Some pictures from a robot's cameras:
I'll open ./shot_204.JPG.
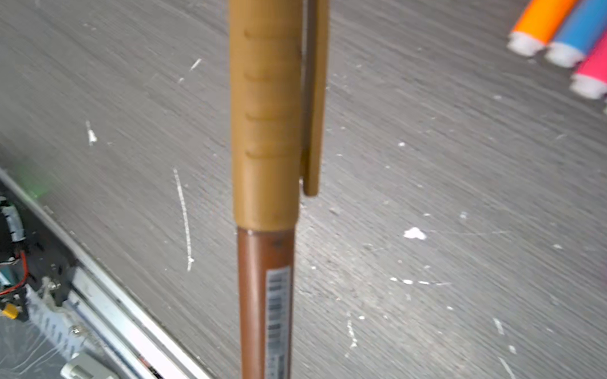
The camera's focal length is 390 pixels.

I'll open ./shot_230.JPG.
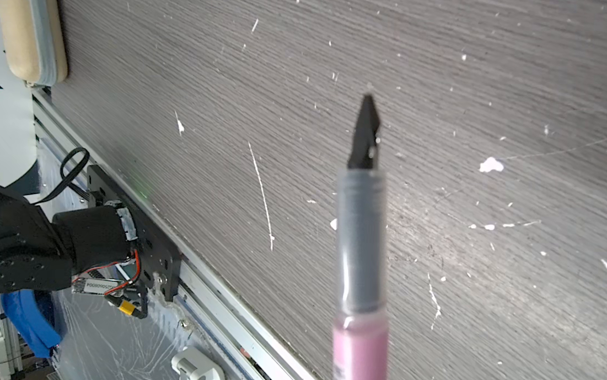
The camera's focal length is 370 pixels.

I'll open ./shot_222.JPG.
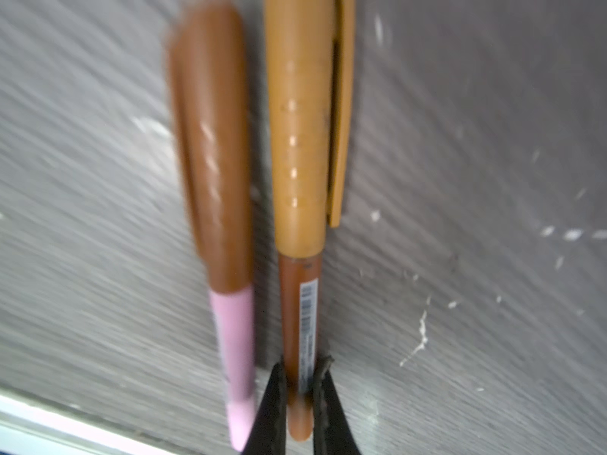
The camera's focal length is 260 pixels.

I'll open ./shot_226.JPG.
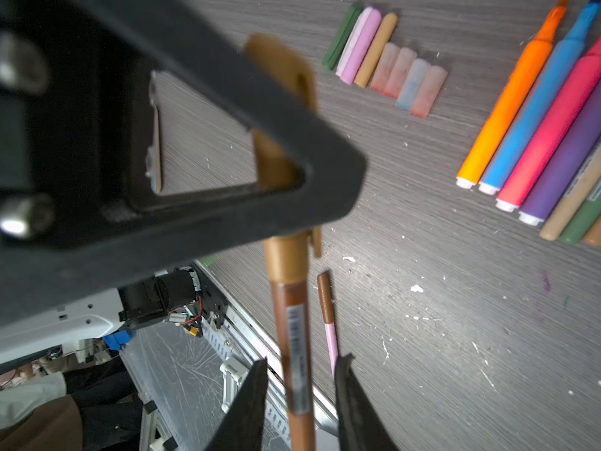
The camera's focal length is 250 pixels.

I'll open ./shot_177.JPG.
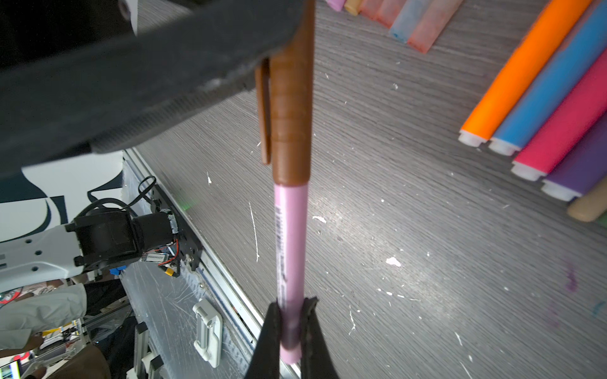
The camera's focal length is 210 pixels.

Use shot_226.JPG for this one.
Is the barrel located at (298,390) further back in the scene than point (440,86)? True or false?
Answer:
false
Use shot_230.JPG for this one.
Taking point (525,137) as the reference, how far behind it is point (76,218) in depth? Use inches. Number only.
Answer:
10.2
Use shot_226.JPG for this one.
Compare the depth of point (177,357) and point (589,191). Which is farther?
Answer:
point (177,357)
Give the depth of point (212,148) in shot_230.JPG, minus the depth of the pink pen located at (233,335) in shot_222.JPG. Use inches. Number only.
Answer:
10.0
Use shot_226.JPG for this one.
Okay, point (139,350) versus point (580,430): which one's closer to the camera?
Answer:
point (580,430)
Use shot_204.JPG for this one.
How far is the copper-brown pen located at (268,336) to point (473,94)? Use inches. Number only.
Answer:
7.3
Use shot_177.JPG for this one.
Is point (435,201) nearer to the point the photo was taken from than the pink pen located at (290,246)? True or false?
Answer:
false
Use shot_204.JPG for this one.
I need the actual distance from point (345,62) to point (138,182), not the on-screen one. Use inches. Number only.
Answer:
7.6
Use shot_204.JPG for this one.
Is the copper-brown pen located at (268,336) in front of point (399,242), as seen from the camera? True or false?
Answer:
true
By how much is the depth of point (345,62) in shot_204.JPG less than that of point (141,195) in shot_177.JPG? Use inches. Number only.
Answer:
7.4
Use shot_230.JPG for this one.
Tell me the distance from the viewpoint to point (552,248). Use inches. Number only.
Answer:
6.0
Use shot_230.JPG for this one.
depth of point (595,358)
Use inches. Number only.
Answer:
5.6
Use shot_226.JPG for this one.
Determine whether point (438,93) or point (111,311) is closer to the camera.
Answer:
point (438,93)
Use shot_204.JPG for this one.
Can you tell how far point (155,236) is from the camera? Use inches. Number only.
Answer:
12.4
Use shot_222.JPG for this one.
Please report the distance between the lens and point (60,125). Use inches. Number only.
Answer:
2.4
